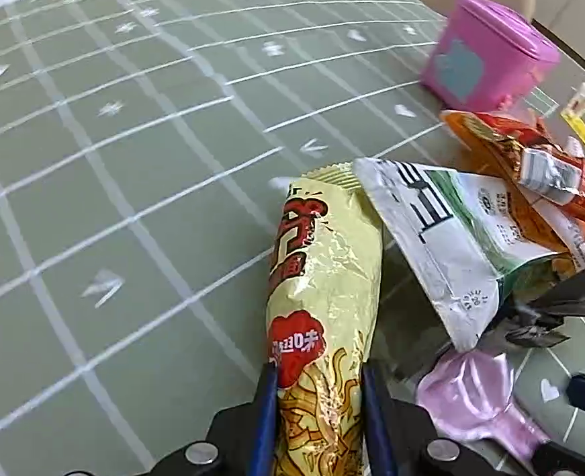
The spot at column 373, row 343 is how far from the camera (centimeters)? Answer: 16.6 centimeters from the camera.
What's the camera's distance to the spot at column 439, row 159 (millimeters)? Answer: Close to 263 millimeters.
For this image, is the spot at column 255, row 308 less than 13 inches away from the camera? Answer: yes
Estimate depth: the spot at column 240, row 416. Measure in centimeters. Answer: Its depth is about 9.0 centimeters.
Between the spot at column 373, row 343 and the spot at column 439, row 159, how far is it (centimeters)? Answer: The distance is about 15.3 centimeters.
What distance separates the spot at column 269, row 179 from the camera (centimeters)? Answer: It's 20.5 centimeters away.
